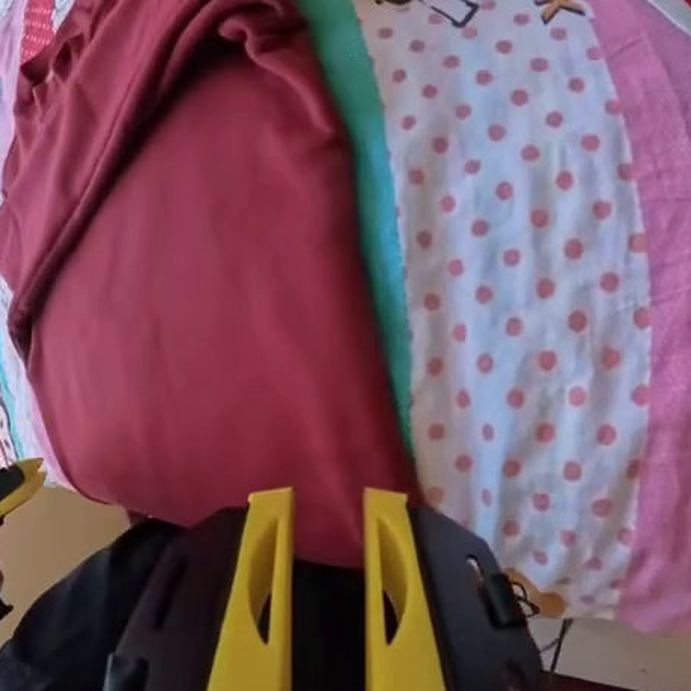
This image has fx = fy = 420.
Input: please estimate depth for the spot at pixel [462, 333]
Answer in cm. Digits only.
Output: 21.2
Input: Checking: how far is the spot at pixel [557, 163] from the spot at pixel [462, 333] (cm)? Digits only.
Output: 9.7
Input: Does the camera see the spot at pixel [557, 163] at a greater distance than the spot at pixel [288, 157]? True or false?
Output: False
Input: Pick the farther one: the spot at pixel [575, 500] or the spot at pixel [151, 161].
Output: spot at pixel [151, 161]
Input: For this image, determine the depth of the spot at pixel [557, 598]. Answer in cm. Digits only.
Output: 18.8
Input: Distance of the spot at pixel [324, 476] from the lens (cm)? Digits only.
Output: 24.0
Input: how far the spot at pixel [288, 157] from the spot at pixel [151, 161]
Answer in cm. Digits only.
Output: 13.4
